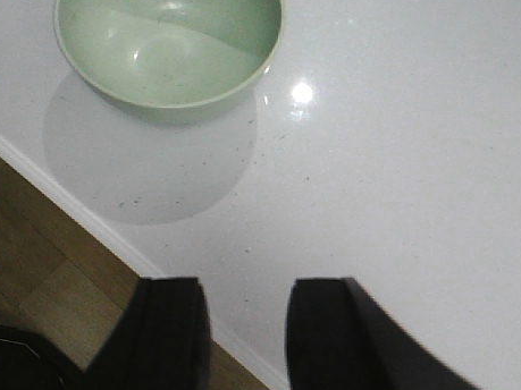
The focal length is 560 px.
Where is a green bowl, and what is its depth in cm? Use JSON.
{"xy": [168, 10], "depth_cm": 37.6}
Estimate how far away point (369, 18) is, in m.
0.409
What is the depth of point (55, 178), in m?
0.344
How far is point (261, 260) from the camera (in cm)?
33.0
